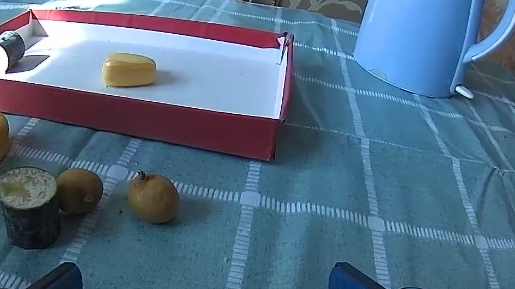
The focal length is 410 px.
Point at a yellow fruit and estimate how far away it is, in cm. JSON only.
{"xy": [153, 198], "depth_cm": 22.7}
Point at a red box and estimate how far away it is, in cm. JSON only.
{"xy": [117, 110], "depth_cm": 28.8}
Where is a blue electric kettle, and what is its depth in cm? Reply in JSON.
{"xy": [420, 24], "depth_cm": 40.5}
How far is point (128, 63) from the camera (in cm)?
34.7
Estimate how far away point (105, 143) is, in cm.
29.5
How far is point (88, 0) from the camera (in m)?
0.586
